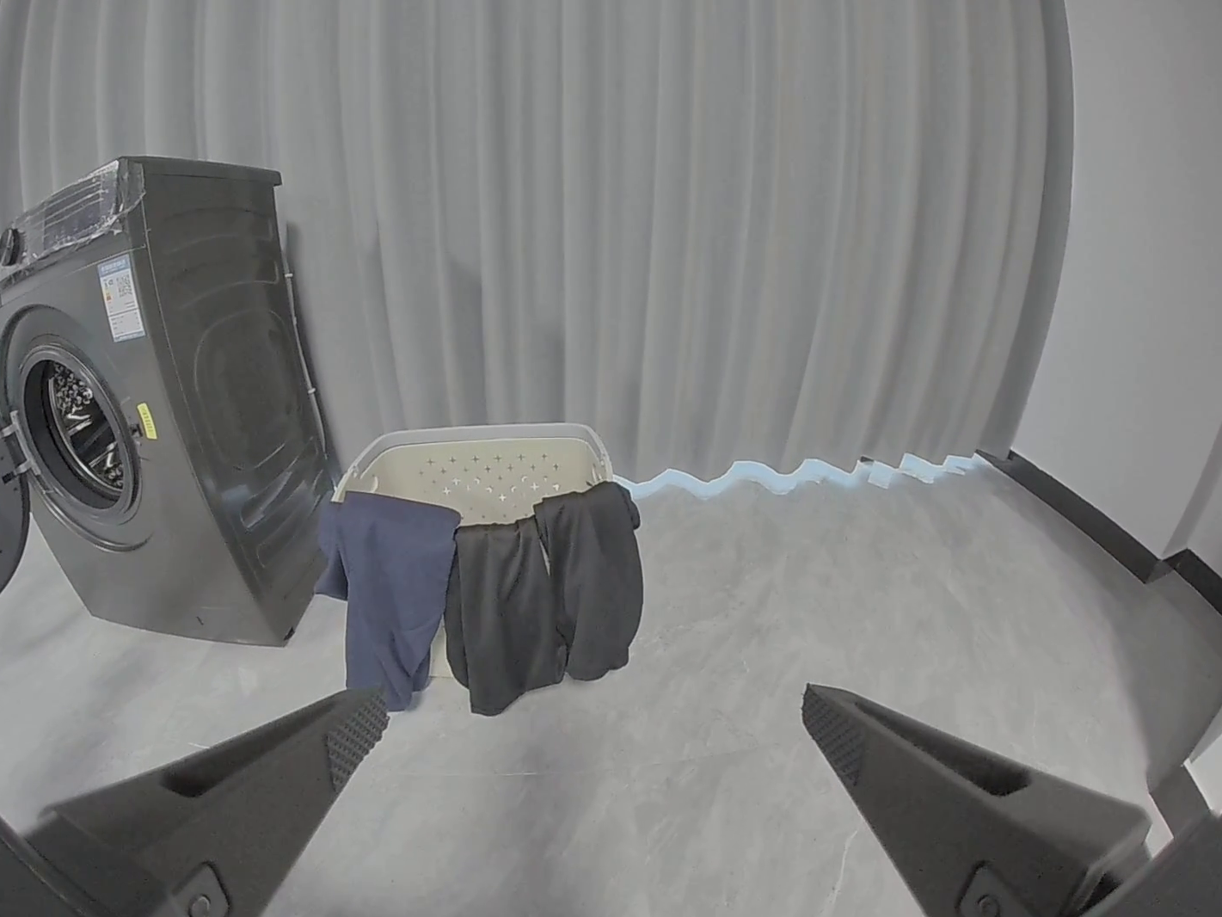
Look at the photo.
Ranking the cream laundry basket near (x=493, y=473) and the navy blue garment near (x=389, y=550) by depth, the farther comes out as the cream laundry basket.
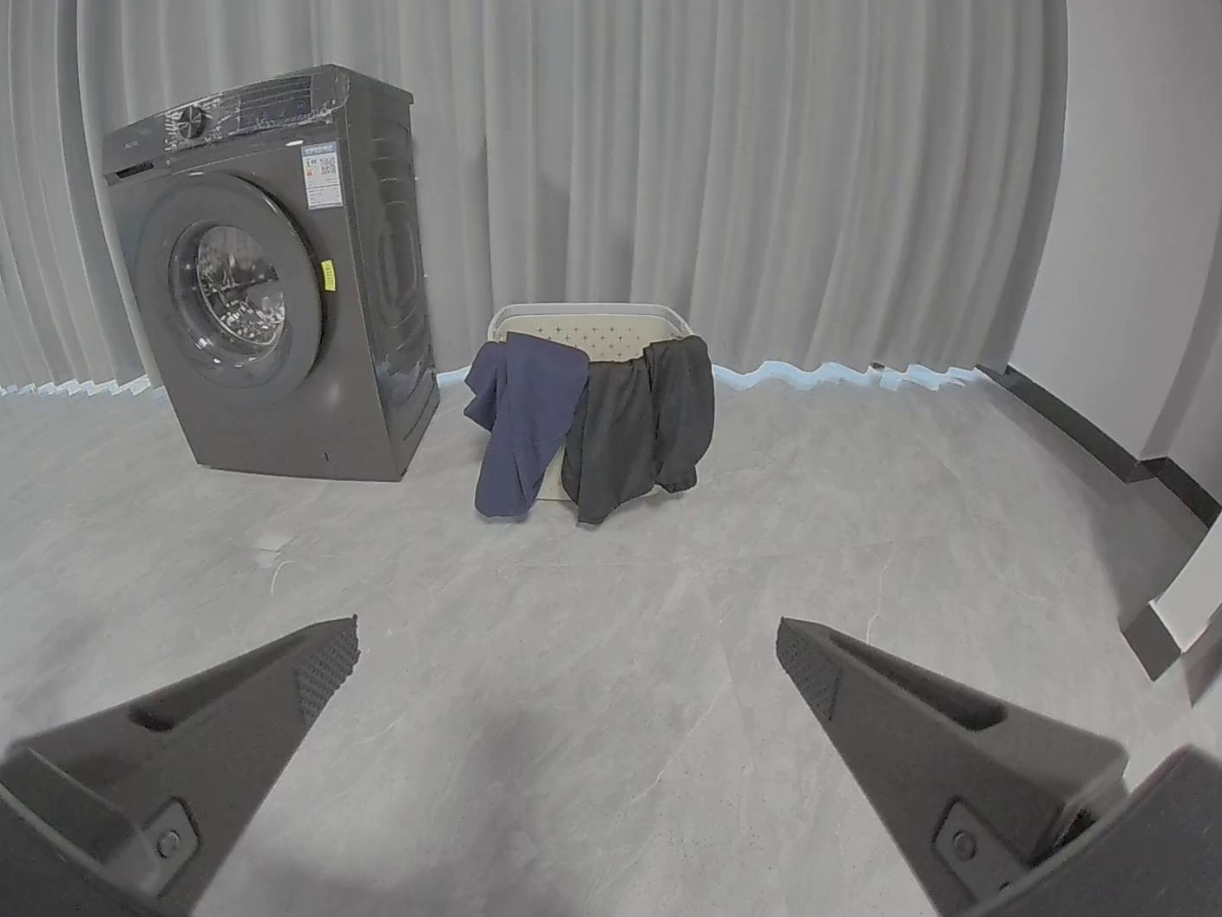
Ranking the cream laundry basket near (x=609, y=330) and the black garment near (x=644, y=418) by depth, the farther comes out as the cream laundry basket.
